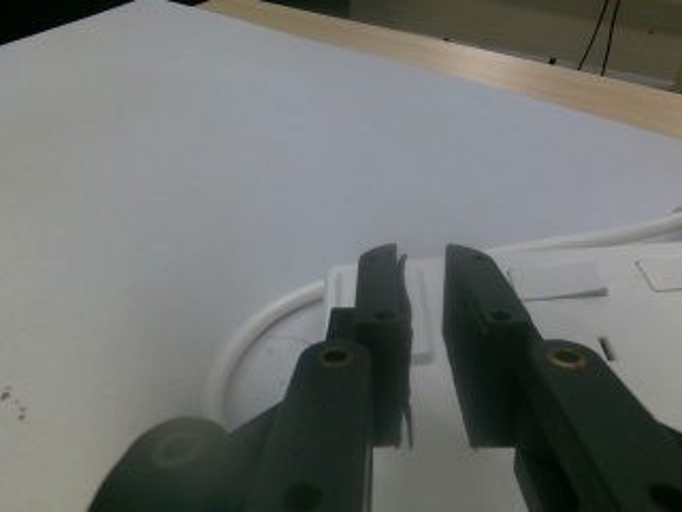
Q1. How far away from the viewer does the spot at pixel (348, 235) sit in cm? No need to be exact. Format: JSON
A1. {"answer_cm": 21}

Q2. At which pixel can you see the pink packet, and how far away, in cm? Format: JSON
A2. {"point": null, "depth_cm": null}

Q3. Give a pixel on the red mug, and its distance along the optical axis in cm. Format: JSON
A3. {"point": null, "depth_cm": null}

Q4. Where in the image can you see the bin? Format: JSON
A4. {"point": null}

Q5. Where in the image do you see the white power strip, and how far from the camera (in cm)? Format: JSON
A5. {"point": [676, 321], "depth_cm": 13}

